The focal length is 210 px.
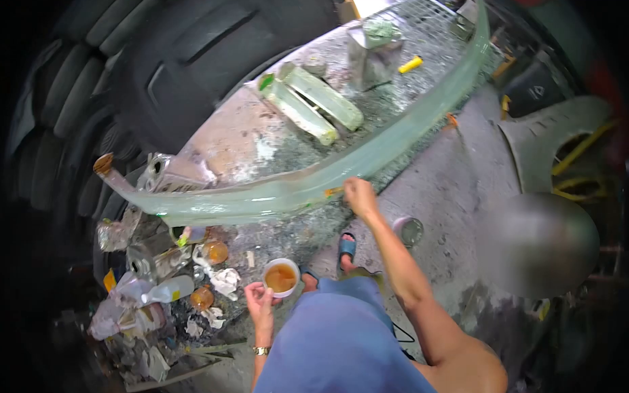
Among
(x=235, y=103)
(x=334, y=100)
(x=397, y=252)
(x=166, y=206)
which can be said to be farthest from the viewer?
(x=235, y=103)

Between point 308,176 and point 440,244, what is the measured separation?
4.207 feet

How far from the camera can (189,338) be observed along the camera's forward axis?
621 millimetres

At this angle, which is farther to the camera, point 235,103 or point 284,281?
point 235,103

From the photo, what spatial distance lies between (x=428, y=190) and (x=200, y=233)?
1.447m

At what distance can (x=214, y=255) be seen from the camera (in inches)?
25.65

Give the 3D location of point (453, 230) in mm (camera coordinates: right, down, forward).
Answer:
(1057, 251, 1316)

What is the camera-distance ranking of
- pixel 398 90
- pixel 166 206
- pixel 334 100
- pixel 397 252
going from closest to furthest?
pixel 397 252
pixel 166 206
pixel 334 100
pixel 398 90

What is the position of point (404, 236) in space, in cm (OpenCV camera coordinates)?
(53.6, 23.8, 114.8)

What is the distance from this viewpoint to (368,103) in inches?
26.31

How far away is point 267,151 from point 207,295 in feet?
1.923

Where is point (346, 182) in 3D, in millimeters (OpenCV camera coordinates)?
(81, -36, 529)

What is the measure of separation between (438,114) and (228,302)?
40.95 inches

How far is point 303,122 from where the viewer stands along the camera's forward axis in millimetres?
611

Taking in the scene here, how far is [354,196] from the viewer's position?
0.493 meters

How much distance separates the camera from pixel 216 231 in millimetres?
716

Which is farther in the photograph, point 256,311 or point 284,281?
point 284,281

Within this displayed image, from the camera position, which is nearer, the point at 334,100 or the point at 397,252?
the point at 397,252

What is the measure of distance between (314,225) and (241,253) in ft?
0.914

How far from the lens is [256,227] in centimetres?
68.4

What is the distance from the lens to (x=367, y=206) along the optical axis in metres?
0.465

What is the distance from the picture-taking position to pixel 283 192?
0.551 meters

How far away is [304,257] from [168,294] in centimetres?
51.4
